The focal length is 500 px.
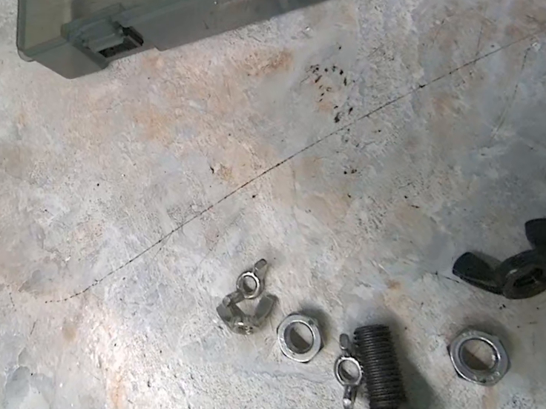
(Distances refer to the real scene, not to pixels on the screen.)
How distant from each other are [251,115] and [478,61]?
0.10 metres

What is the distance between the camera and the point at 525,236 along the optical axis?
0.24 m

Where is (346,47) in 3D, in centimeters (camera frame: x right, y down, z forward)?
(3.5, -7.6, 27.0)

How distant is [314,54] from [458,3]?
6.6 centimetres

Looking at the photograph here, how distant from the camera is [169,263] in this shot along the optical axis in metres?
0.27

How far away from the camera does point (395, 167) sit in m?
0.26

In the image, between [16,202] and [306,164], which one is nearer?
[306,164]

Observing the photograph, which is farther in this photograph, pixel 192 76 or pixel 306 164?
pixel 192 76

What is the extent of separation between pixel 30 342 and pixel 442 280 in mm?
222

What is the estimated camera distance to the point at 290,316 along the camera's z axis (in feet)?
0.81

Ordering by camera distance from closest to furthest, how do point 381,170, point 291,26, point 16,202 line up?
point 381,170 < point 291,26 < point 16,202

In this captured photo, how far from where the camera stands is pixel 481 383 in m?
0.23

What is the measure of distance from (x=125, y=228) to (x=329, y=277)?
0.368 feet

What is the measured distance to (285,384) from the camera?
0.25 metres

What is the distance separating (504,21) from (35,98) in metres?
0.27

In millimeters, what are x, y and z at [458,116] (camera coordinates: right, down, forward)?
(78, -38, 253)

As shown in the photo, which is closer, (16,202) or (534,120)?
(534,120)

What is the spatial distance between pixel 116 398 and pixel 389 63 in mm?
212

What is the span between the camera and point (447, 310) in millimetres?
242

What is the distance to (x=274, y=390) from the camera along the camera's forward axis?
0.822ft

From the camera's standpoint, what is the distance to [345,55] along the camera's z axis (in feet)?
0.88

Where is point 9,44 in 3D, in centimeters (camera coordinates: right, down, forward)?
(-19.3, -11.1, 32.9)

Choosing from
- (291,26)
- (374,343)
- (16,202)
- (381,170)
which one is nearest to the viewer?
(374,343)
